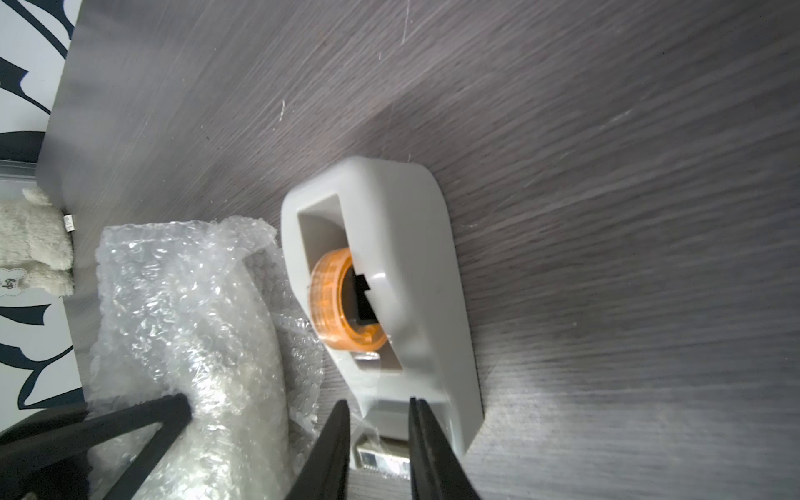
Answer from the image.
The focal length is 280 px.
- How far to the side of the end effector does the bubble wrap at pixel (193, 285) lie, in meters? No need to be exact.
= 0.11 to the left
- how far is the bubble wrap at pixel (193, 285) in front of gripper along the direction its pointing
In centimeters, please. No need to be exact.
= 7
